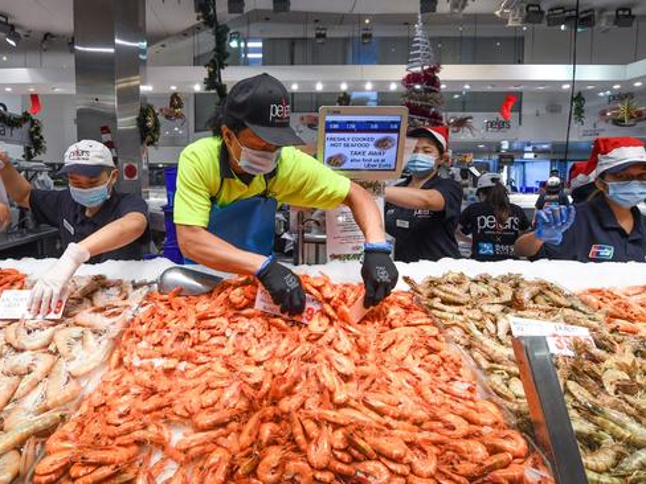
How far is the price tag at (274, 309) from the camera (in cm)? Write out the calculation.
Edges: (256, 294), (319, 311)
Actual size ~ 23.9 cm
Size in pixels = sqrt((319 - 256)**2 + (311 - 294)**2) = 65 px
Focal length ~ 490 px
Distance from the camera = focal length * actual size / size in pixels = 490 * 23.9 / 65 = 180.2 cm
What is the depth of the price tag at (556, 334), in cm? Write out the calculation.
Edges: (511, 332), (594, 343)
Actual size ~ 26.0 cm
Size in pixels = sqrt((594 - 511)**2 + (343 - 332)**2) = 84 px
Distance from the camera = focal length * actual size / size in pixels = 490 * 26.0 / 84 = 151.7 cm
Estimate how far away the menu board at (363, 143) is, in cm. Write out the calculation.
Edges: (322, 137), (404, 137)
Actual size ~ 38.5 cm
Size in pixels = 404 - 322 = 82 px
Distance from the camera = focal length * actual size / size in pixels = 490 * 38.5 / 82 = 230.1 cm
